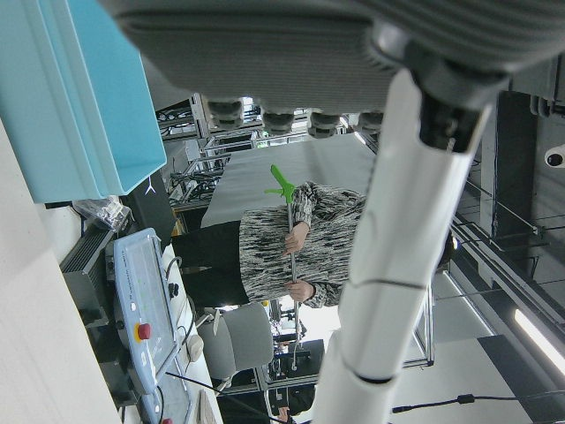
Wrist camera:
* **measured depth of the spot at (353, 64):** 9.5 cm
* **the spot at (395, 237) distance from viewpoint:** 12.4 cm
* **the spot at (125, 334) distance from viewpoint:** 72.7 cm
* **nearest to cam (the spot at (407, 109)|the spot at (86, 204)):** The spot at (407, 109)
